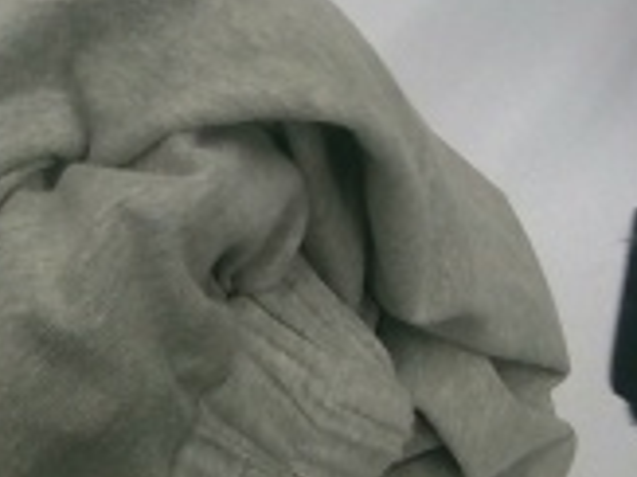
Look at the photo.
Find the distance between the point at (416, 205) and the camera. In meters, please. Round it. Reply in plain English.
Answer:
The point at (416, 205) has a depth from the camera of 0.17m.
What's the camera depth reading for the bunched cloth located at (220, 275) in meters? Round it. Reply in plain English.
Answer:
From where the picture was taken, the bunched cloth located at (220, 275) is about 0.15m away.
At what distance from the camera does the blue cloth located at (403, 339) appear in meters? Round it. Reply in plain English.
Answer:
I don't see the blue cloth anywhere in the frame.
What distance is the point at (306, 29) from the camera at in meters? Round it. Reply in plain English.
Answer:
The depth of the point at (306, 29) is 0.15m.
